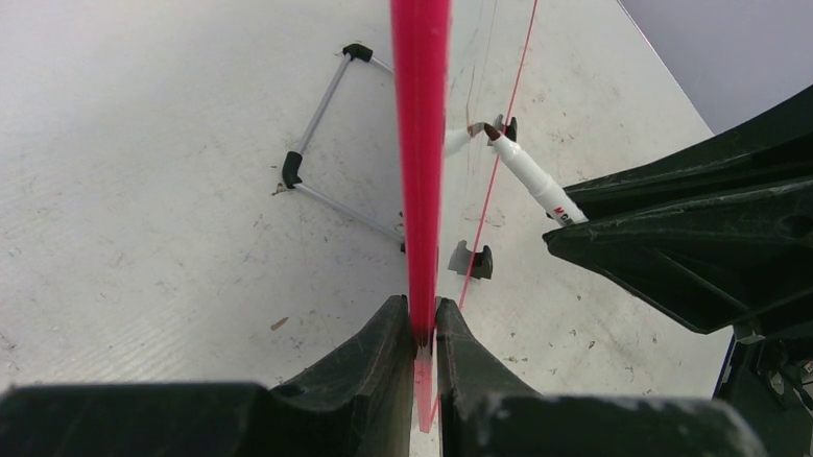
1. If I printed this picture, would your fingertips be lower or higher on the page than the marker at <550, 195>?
The fingertips are lower in the picture.
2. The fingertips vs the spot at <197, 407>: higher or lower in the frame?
The fingertips are higher in the frame.
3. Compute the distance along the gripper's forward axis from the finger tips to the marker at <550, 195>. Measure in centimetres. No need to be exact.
About 4 cm, forward only.
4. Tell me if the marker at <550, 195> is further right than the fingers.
Yes.
